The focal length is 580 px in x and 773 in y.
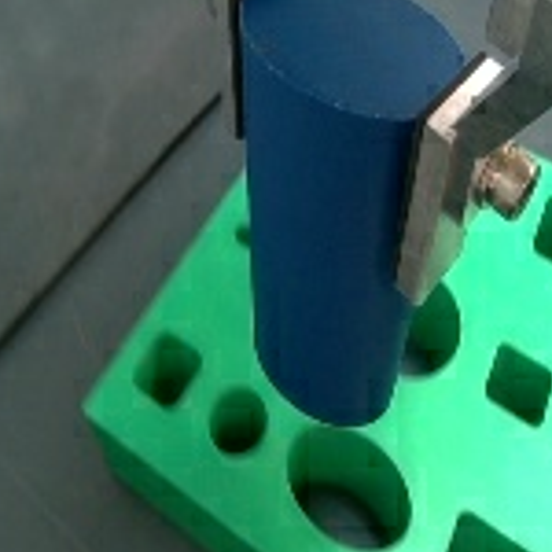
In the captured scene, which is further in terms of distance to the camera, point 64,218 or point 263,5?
point 64,218

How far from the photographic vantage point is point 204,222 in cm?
38.2

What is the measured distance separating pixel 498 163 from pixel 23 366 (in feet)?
0.956

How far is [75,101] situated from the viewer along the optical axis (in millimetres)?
367

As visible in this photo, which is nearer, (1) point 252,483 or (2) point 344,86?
(2) point 344,86

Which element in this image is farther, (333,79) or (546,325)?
(546,325)

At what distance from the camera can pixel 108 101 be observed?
38.1 cm

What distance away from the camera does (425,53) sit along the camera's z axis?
0.445 feet

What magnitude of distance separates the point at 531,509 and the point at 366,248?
15.0cm

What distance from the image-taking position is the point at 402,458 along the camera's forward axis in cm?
24.9

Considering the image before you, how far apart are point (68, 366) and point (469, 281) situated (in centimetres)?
22.5

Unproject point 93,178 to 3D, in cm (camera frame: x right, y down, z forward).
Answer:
(-11.6, -4.7, 37.2)

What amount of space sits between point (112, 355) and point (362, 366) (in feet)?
0.677

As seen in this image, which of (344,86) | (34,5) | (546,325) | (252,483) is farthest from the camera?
(34,5)

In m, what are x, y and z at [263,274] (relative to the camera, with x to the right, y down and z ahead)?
(-0.004, 0.000, 0.164)

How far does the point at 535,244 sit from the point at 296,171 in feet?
0.833

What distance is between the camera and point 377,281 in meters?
0.149

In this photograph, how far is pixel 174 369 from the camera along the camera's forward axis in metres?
0.295

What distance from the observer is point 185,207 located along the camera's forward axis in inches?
15.29

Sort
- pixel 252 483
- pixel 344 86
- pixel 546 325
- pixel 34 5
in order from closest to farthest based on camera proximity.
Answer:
pixel 344 86 → pixel 252 483 → pixel 546 325 → pixel 34 5

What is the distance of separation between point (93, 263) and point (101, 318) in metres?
0.034

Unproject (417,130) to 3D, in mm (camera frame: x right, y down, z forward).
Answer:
(30, -23, 122)

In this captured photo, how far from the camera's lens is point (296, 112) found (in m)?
0.127
